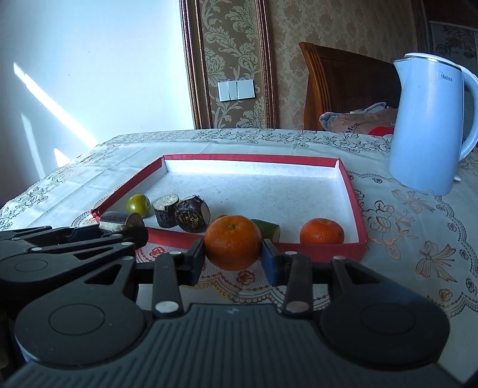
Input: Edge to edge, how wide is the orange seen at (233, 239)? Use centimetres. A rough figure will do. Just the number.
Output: 4
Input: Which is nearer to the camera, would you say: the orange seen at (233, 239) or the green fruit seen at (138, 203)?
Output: orange
